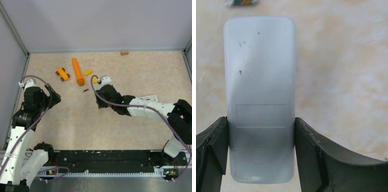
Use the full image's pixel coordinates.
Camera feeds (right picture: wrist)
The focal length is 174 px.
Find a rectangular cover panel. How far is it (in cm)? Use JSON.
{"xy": [260, 116], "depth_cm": 13.0}
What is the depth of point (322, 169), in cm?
7.2
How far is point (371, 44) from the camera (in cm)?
22.8
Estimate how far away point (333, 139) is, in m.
0.227
